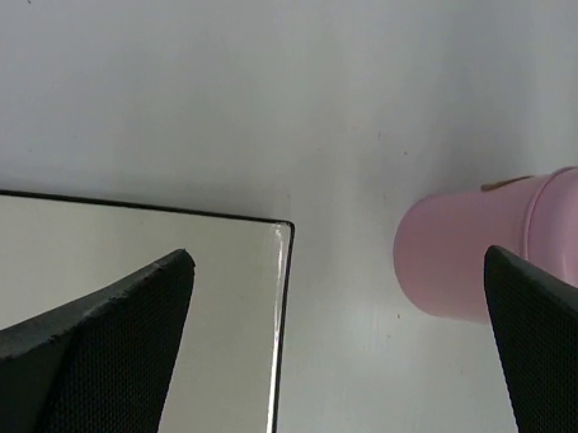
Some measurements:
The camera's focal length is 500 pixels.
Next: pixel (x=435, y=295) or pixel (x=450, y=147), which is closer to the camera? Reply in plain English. pixel (x=435, y=295)
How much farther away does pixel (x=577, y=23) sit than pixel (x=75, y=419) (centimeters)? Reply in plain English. It's 43.4 centimeters deeper.
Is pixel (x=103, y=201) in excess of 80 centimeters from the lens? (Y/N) N
